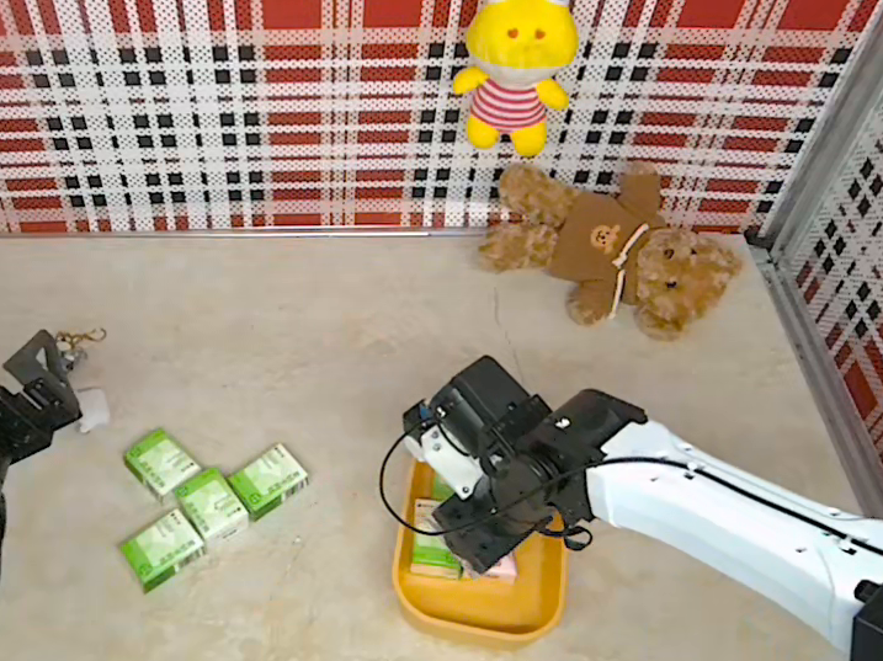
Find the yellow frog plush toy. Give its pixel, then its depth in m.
(511, 89), 0.999 m
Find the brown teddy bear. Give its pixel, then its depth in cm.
(617, 252), 111.4 cm
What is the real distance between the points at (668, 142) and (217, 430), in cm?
68.8
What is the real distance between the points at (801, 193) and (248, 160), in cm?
72.9
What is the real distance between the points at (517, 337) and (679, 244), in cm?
22.1
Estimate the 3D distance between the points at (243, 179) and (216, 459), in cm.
41.9
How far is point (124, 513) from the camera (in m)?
0.976
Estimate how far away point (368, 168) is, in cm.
122.5
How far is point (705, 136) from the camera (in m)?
1.168
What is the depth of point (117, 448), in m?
1.038
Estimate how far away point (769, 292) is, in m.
1.204
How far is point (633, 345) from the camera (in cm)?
113.2
